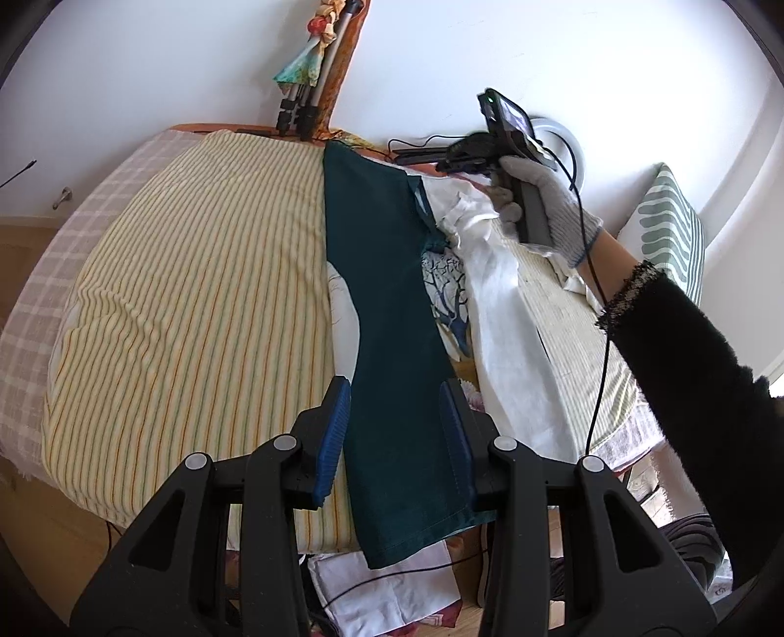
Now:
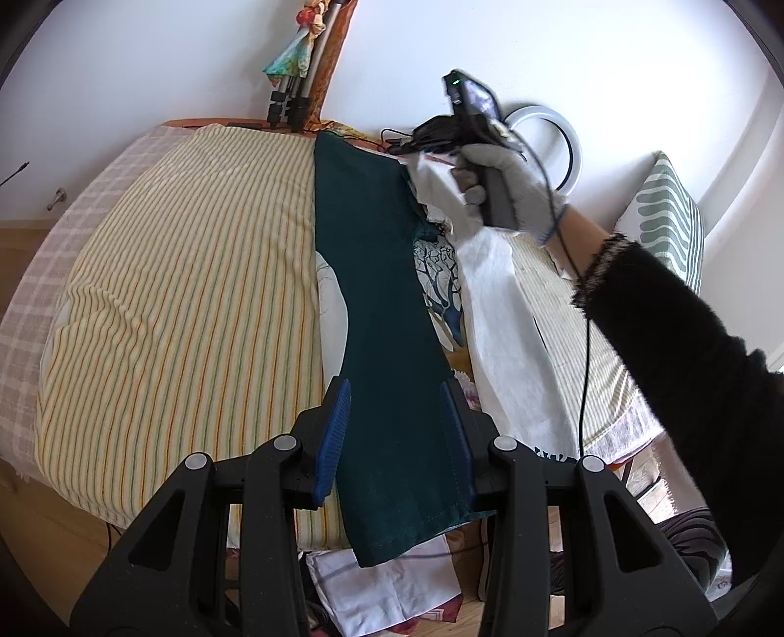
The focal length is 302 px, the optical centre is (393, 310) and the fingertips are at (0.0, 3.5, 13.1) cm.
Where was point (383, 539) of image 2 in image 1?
[393, 541]
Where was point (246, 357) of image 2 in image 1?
[260, 364]
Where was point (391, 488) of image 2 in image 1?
[401, 493]
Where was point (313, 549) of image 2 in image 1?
[321, 552]
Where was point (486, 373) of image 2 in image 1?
[491, 383]
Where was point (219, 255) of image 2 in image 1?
[232, 262]
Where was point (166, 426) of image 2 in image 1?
[179, 430]
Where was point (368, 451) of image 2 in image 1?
[378, 456]
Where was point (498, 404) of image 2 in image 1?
[503, 413]
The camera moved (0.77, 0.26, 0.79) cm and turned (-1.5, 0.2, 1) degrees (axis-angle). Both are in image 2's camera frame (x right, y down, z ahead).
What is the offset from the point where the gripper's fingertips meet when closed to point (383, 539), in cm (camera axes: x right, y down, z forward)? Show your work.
Same point in image 1: (393, 541)
Lens distortion: too large to triangulate
Estimated depth ≈ 14.8 cm
Right of the camera ≈ -0.6 cm
Down from the camera ≈ 14.2 cm
From the fingertips = (right, down, depth) - fingertips = (-0.6, 14.2, 14.8) - (0.0, 3.5, 13.1) = (-0.6, 10.7, 1.7) cm
If I closed now, would that point be between the fingertips? no
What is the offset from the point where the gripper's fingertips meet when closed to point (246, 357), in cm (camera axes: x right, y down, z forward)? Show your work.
Same point in image 1: (260, 364)
Lens distortion: too large to triangulate
Estimated depth ≈ 20.3 cm
Right of the camera ≈ -10.9 cm
Down from the camera ≈ 3.5 cm
From the fingertips = (right, down, depth) - fingertips = (-10.9, 3.5, 20.3) - (0.0, 3.5, 13.1) = (-10.9, 0.0, 7.2) cm
If I closed now, would that point be between the fingertips? no
